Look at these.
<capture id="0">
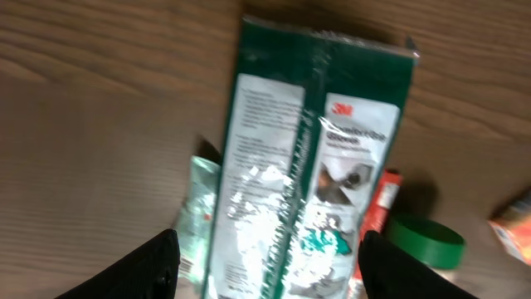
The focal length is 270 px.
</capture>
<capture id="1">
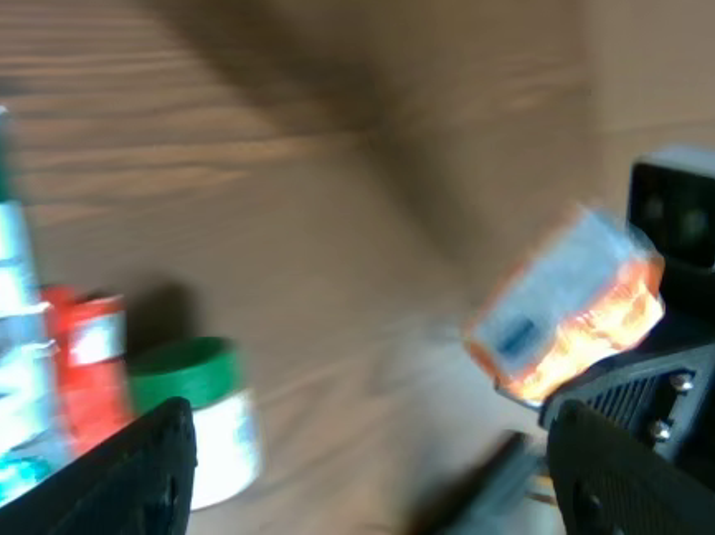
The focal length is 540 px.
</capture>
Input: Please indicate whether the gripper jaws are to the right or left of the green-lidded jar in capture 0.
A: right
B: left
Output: B
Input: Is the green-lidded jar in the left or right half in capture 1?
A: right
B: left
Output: B
